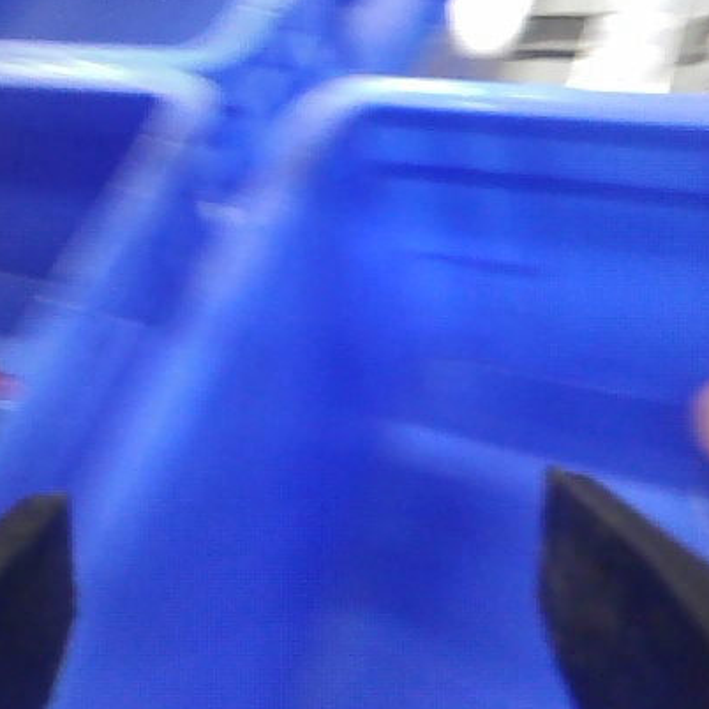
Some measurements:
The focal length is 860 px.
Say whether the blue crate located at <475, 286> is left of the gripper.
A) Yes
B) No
B
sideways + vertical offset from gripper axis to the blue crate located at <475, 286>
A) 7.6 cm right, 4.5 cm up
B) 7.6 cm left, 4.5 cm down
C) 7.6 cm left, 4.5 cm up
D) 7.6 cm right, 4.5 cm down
D
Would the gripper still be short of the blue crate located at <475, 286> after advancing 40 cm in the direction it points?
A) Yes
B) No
B
